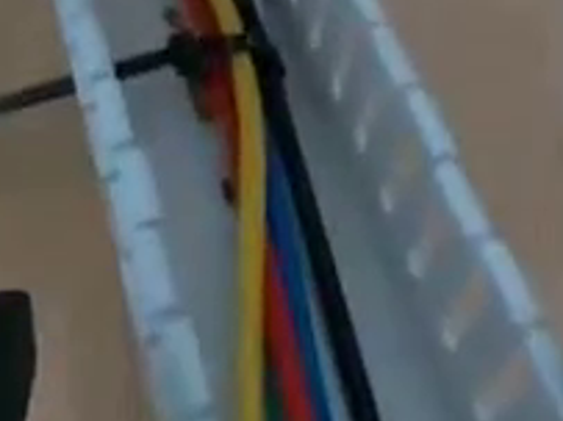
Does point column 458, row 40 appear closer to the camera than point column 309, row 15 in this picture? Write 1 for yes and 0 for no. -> 0
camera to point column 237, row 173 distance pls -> I'd say 7.1 inches.
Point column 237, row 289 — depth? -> Estimated at 6.7 inches.
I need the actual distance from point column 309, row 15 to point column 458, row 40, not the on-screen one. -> About 1.8 inches.
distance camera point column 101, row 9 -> 8.1 inches.
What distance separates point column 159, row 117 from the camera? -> It's 7.5 inches away.
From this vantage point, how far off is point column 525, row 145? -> Somewhere near 7.6 inches.
